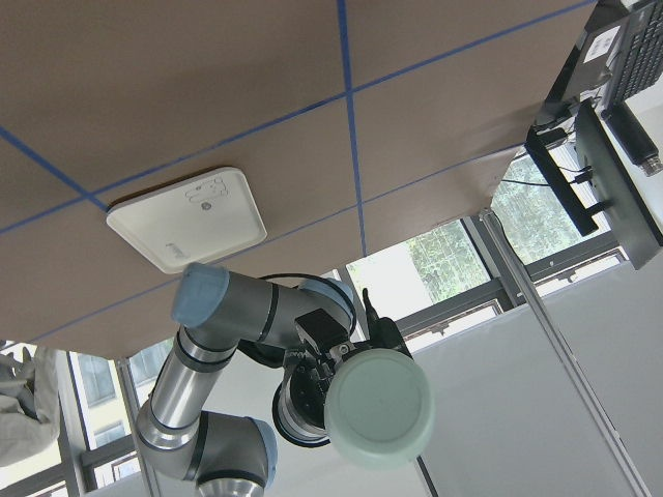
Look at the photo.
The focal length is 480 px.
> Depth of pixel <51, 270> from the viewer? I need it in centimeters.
82.8cm.
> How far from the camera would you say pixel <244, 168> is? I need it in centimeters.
76.5cm.
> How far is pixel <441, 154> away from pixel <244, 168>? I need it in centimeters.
43.5cm.
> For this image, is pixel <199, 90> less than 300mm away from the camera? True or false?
False.
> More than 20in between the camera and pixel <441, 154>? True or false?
True.
